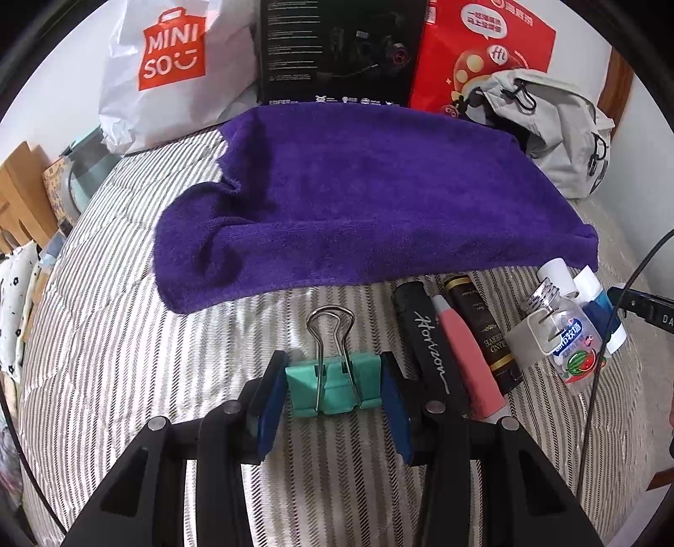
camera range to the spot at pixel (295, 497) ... 9.1 centimetres
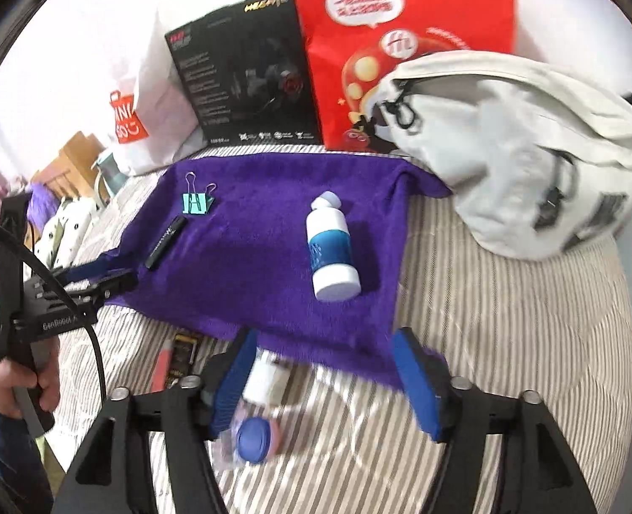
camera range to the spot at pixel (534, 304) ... 17.6 centimetres
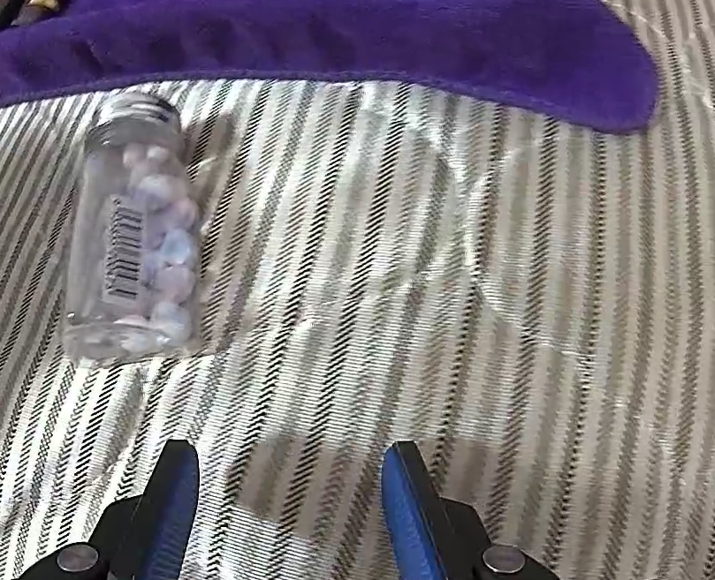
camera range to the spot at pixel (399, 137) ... 16.3 centimetres
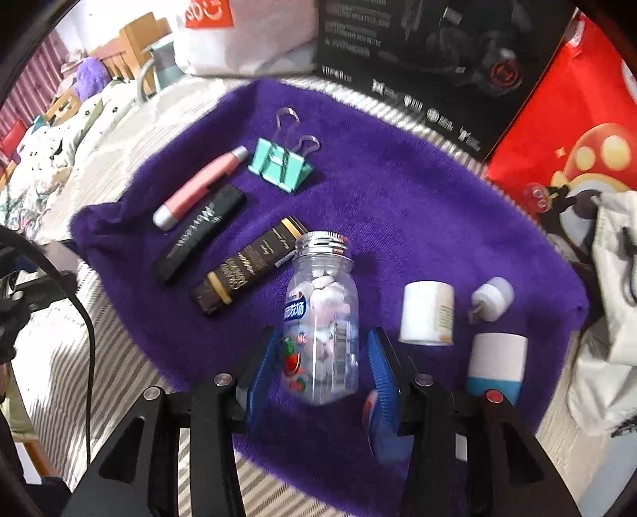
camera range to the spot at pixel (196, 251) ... 14.4 centimetres
